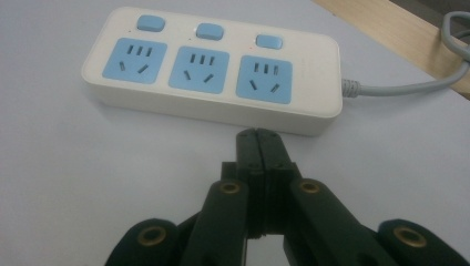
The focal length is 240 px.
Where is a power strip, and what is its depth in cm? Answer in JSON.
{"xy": [249, 74], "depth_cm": 15.7}
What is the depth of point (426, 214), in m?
0.16
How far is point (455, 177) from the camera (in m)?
0.17
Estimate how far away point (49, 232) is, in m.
0.14
